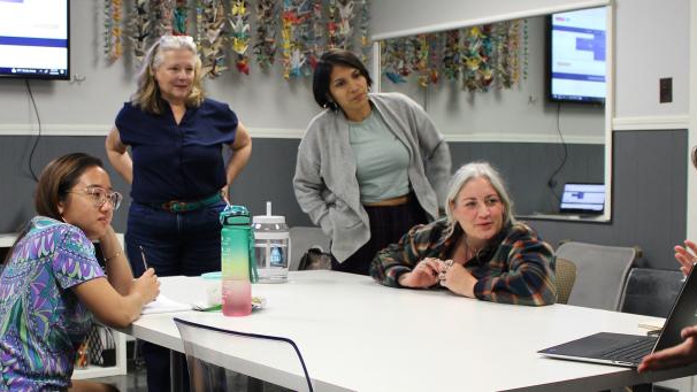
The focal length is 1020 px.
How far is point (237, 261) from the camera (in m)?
2.428
